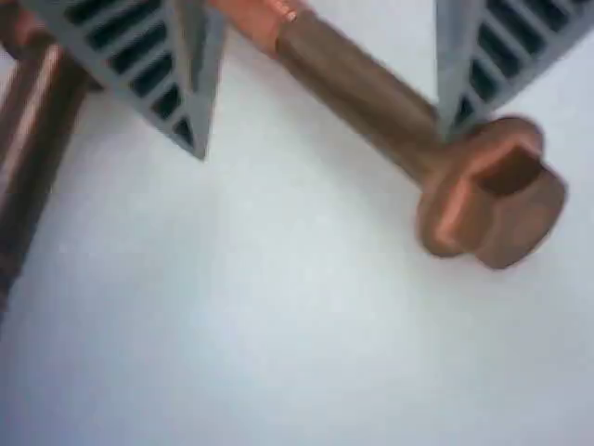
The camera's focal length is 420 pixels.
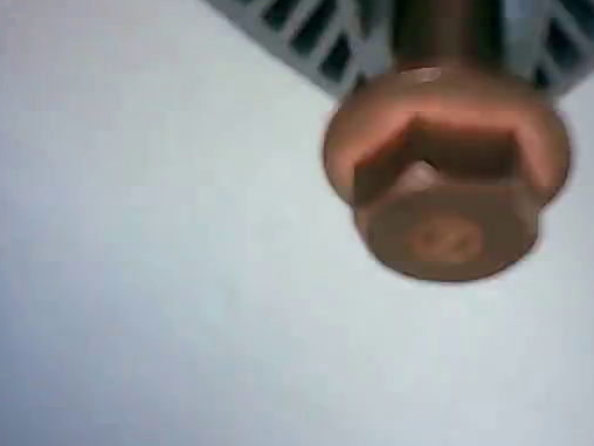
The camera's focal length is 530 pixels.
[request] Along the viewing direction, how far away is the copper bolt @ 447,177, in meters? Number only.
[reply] 0.06
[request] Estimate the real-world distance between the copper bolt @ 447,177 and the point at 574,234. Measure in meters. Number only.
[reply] 0.21
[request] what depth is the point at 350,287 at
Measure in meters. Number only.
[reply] 0.27
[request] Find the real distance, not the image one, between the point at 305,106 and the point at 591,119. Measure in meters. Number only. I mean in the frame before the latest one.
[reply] 0.08
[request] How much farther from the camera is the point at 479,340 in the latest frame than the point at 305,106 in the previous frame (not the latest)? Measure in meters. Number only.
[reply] 0.14
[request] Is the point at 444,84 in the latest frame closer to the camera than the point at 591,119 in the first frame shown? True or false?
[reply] True.
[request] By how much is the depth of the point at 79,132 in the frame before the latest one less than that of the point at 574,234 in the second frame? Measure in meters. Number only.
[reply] 0.11
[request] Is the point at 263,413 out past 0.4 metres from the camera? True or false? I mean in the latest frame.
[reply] False.
